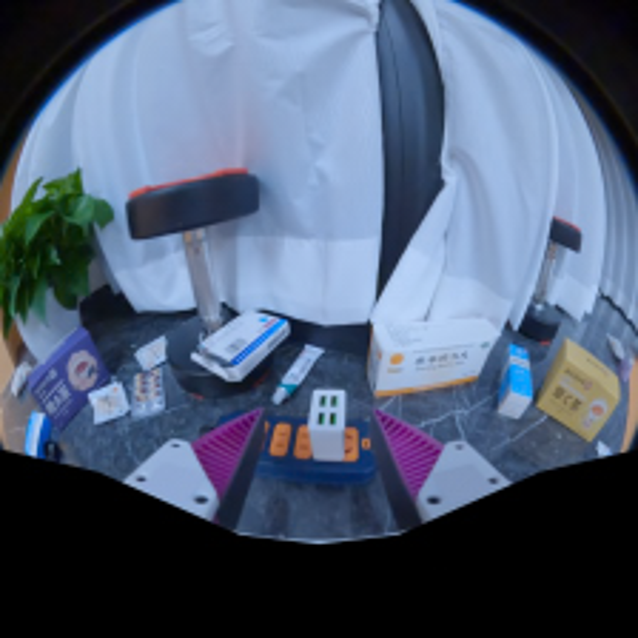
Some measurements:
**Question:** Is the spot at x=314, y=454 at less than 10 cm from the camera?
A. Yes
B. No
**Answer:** B

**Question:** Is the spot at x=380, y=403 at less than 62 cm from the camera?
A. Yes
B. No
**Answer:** A

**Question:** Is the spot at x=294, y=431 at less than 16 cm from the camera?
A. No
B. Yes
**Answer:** A

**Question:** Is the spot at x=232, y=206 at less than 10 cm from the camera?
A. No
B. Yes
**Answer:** A

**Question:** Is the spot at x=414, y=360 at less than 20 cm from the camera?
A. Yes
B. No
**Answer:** B

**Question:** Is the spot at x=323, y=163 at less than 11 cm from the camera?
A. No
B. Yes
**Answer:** A

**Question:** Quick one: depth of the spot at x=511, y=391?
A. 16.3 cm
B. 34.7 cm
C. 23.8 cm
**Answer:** C

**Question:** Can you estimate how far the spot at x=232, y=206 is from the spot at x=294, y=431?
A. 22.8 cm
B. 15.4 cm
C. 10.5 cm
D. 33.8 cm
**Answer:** A

